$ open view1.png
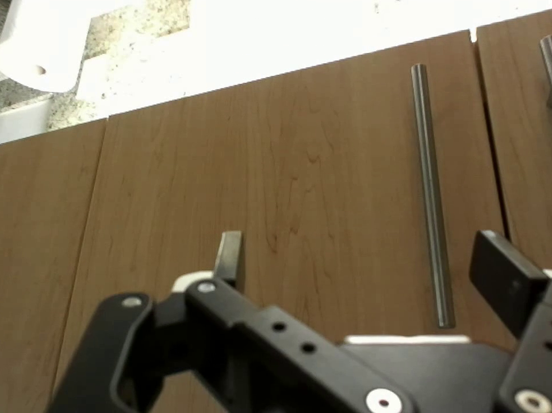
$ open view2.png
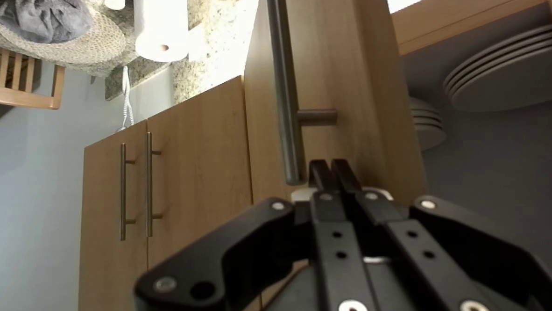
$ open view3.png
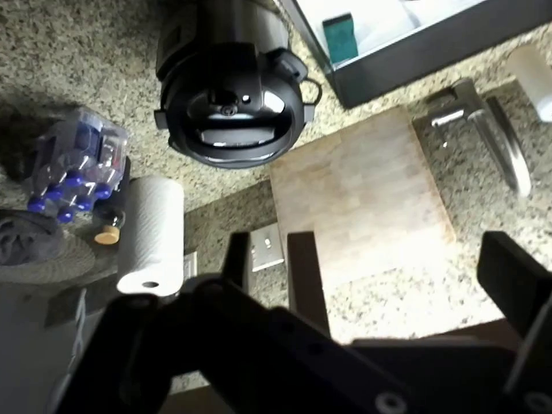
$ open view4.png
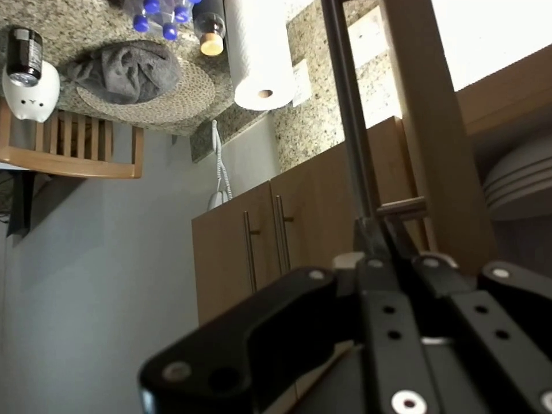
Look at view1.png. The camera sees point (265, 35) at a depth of 86.1 centimeters.
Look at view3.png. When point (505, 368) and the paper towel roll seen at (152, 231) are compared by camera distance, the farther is the paper towel roll seen at (152, 231).
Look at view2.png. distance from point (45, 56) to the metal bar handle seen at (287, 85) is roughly 140.9 centimeters
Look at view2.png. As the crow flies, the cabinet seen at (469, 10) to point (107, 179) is 76.1 centimeters.
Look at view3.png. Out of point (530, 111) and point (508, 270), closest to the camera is point (508, 270).
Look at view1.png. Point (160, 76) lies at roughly 95.5 centimeters from the camera.
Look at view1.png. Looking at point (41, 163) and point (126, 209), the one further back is point (41, 163).
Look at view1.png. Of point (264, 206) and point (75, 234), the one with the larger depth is point (75, 234).
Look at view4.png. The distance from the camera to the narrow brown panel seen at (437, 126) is 18.4 centimeters.
